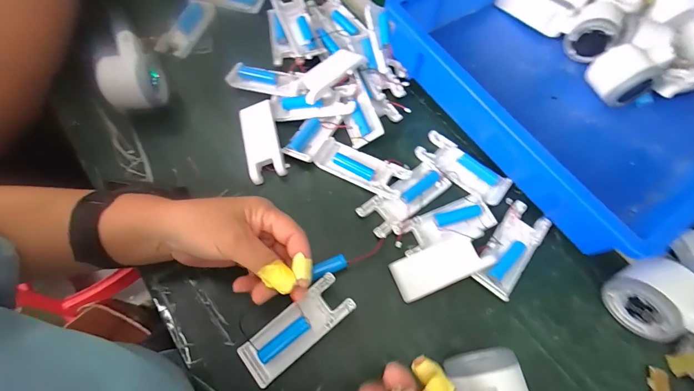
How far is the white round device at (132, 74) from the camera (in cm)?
39.3
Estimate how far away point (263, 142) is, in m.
0.375
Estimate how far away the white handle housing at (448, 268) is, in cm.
33.0
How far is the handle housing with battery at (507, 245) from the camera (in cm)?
34.0
